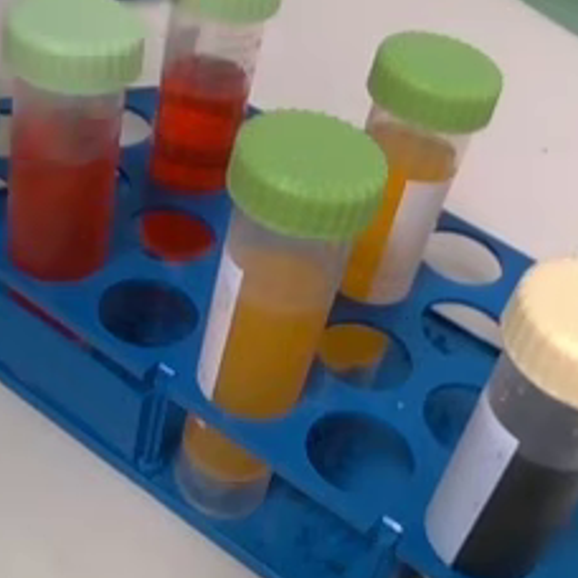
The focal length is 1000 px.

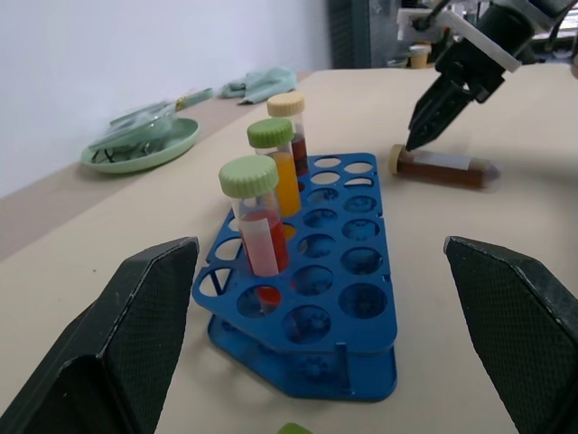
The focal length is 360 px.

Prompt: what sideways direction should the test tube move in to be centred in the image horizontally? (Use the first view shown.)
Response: right

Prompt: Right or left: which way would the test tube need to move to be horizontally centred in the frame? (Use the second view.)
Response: left

